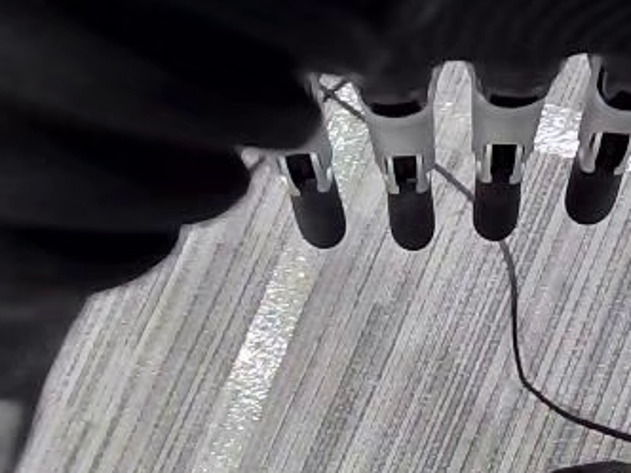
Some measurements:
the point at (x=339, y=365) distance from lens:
61.8 cm
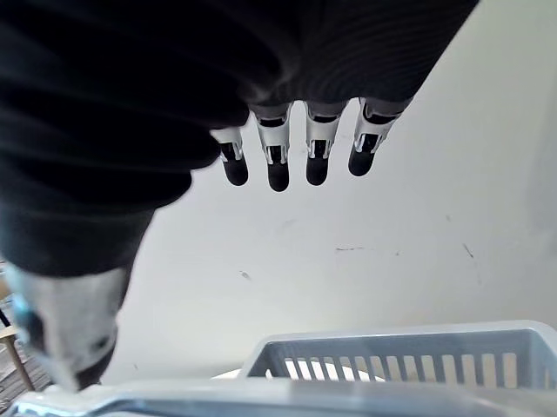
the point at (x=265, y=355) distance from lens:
29.7 cm
